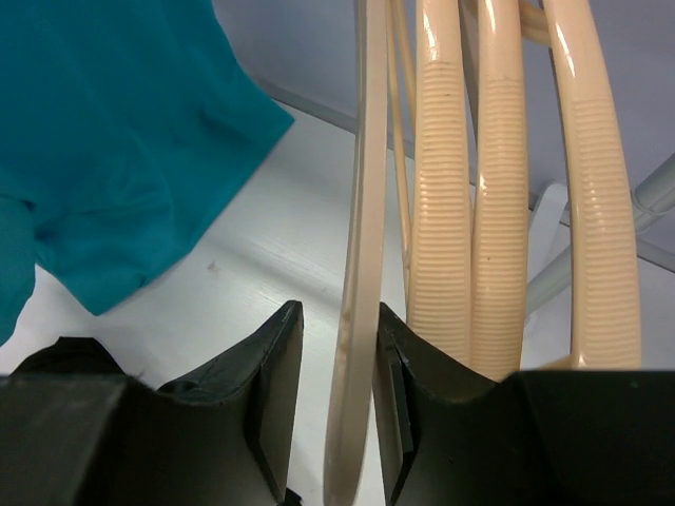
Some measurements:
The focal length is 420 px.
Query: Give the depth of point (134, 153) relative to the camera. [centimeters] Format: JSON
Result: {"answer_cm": 49.2}
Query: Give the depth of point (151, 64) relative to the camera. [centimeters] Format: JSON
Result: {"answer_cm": 45.7}
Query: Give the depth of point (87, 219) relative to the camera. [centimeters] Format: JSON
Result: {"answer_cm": 48.9}
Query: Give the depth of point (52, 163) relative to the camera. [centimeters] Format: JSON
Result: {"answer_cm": 42.2}
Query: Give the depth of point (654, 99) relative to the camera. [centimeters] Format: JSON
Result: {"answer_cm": 37.3}
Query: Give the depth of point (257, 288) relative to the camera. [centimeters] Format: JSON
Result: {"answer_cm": 50.6}
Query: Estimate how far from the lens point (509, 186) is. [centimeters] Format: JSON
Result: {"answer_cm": 12.1}
